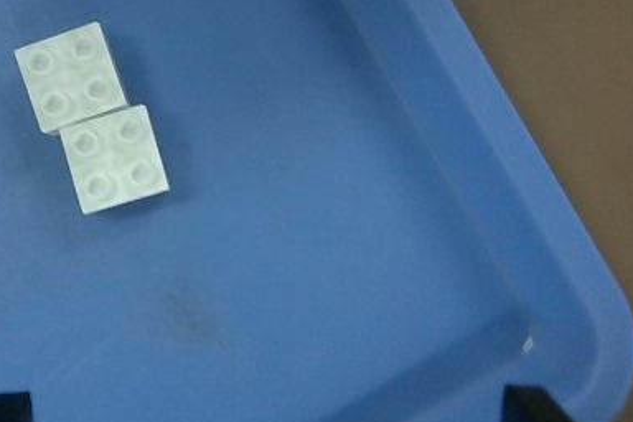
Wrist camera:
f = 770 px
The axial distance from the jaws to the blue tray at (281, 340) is 122 millimeters.
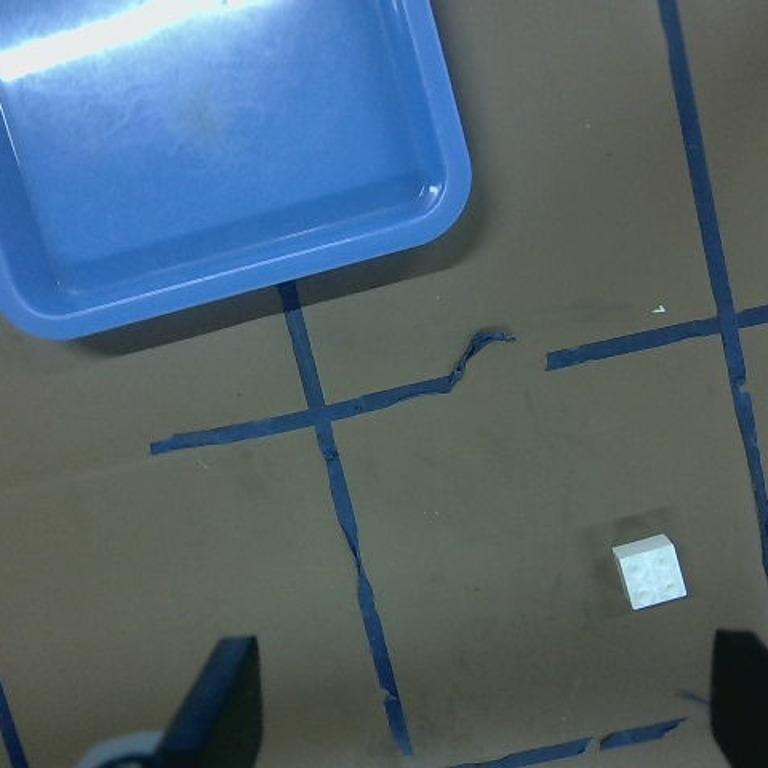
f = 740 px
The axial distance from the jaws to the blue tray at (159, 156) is 273 millimeters.
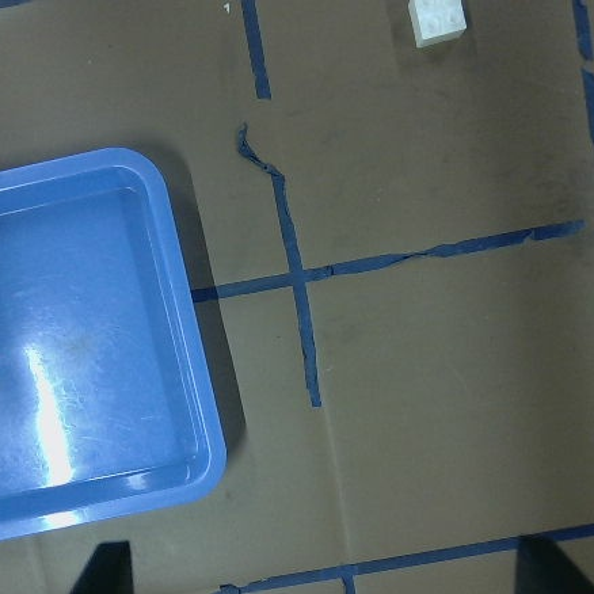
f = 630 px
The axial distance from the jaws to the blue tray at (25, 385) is 332 millimeters.
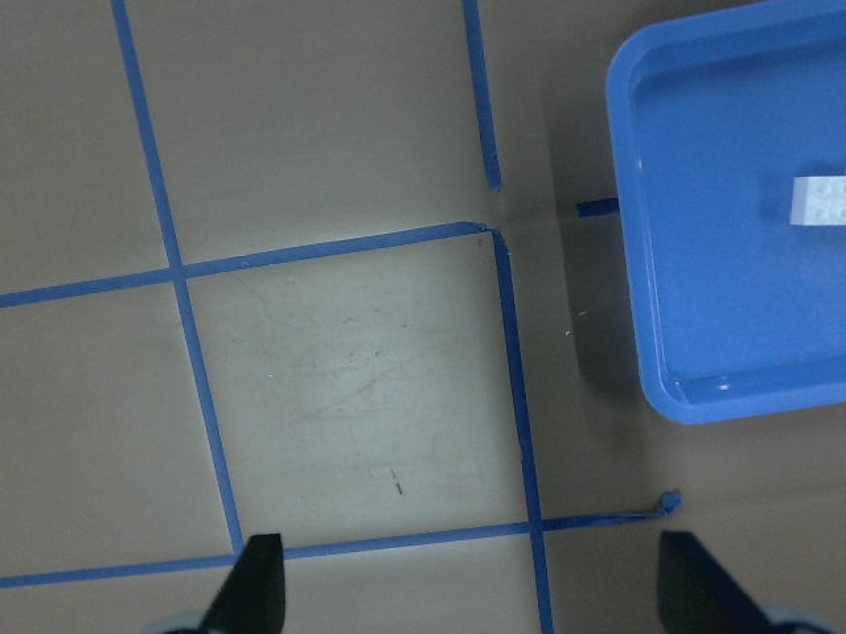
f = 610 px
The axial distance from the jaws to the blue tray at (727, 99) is 275 millimeters.
